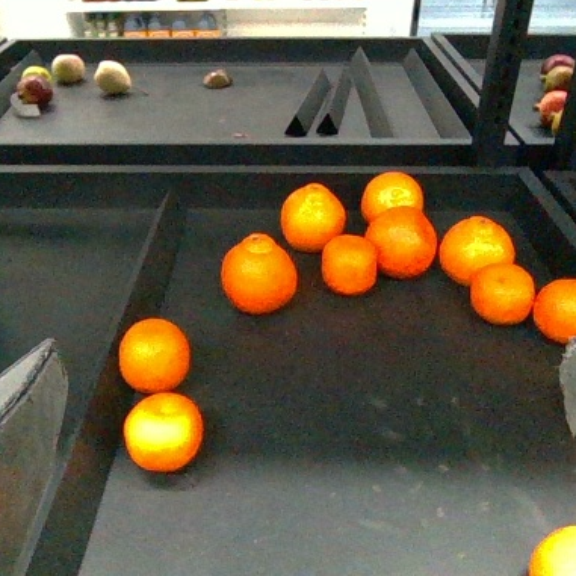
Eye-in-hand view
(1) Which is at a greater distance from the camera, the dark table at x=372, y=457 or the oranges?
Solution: The oranges, I'd say.
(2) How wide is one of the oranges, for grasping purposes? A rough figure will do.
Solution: Around 4 inches, I'd say.
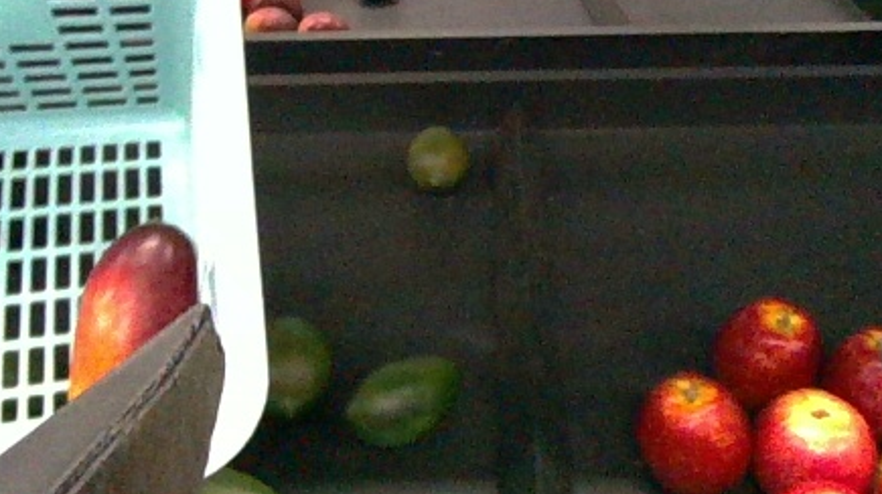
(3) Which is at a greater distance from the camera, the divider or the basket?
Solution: The divider, I'd say.
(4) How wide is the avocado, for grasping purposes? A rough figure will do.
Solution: Around 2 inches, I'd say.
